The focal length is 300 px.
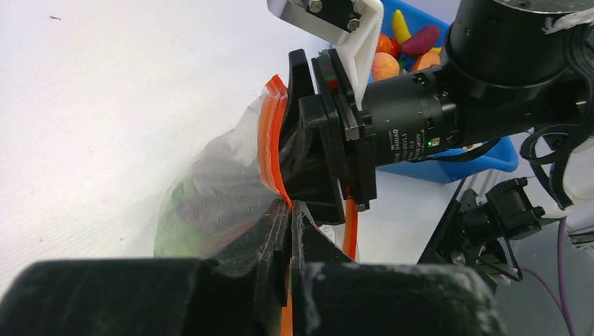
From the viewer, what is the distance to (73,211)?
0.325 m

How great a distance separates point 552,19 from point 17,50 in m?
0.540

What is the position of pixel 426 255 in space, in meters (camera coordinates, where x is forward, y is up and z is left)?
(0.499, -0.138, -0.208)

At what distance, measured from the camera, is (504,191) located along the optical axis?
47.5cm

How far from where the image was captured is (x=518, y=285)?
551mm

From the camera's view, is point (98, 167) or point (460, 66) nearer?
point (460, 66)

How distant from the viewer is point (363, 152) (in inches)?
6.75

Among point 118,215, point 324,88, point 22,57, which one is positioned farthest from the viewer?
point 22,57

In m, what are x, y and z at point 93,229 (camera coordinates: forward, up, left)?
(0.324, -0.063, 0.224)

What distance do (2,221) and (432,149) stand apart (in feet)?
1.299

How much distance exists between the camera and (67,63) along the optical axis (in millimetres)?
404

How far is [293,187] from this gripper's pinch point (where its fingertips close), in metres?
0.041

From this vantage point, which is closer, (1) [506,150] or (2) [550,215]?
(2) [550,215]

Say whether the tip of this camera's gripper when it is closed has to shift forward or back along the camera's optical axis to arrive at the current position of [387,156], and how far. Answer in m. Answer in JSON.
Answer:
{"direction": "forward", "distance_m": 0.039}

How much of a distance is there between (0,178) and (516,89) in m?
0.452

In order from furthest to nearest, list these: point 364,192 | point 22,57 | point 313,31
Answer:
point 22,57
point 364,192
point 313,31

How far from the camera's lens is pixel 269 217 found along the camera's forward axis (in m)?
0.115

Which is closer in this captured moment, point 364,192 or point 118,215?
point 364,192

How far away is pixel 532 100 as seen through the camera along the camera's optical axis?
0.569 feet

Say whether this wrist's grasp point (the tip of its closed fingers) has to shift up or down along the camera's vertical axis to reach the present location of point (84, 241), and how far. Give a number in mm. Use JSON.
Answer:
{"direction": "down", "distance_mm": 57}

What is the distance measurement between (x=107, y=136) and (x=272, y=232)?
369 mm

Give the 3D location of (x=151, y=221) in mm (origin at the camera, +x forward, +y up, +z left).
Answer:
(352, -58, 174)

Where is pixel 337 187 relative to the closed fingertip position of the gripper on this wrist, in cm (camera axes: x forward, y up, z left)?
(3.8, 0.7, -2.7)

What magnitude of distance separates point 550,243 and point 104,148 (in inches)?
33.56

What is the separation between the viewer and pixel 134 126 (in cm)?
40.1

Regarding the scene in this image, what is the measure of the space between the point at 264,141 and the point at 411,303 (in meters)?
0.121

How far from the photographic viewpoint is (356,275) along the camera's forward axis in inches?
1.30
